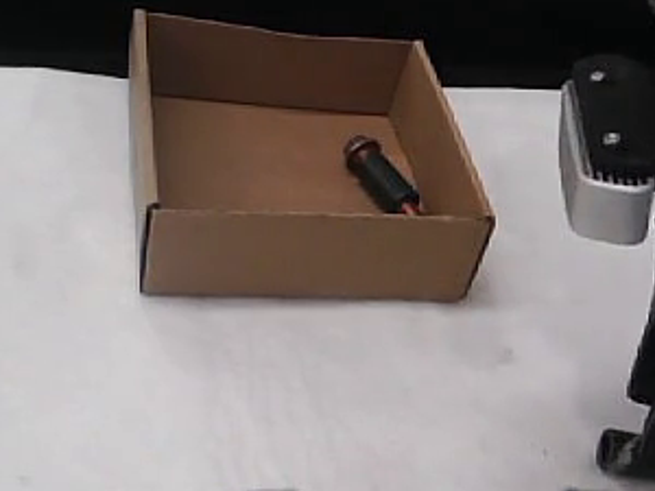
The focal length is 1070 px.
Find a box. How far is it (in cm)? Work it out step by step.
Location: (241, 182)
Opposite edges: (134, 152), (471, 159)
Apparent span = √((471 − 134)² + (159 − 152)²) = 337 px
True span ≈ 15.4 cm
Distance from the camera = focal length × true span ÷ apparent span = 1070 × 15.4 ÷ 337 = 48.9 cm
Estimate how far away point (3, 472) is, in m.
0.381
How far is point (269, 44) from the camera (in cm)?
55.5
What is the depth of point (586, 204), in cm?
33.3
